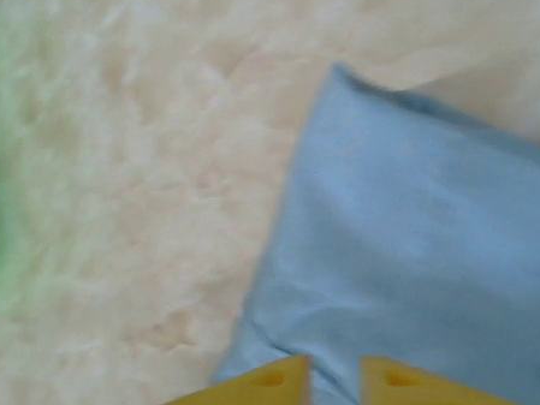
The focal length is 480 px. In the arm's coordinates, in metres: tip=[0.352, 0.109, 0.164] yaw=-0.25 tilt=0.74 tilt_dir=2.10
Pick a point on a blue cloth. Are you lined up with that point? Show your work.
Blue cloth: pixel (451, 248)
Spot straight below the gripper: (482, 302)
Gap right in the image ≈ -0.010 m
Gap up in the image ≈ 0.021 m
Image right, in the arm's axes = (cos(yaw), sin(yaw)) = (cos(-0.25), sin(-0.25)) = (0.969, -0.247)
Image up, in the arm's axes = (-sin(yaw), cos(yaw)) = (0.247, 0.969)
Move = gap right × image right + gap up × image up = -0.010 × (0.969, -0.247) + 0.021 × (0.247, 0.969) = (-0.005, 0.023) m
Target = tip + move = (0.352, 0.109) + (-0.005, 0.023) = (0.347, 0.132) m
Length of the move = √((-0.005)² + 0.023²) = 0.024 m
Lined up (within 0.02 m)? 0.024 ≥ 0.02, so no
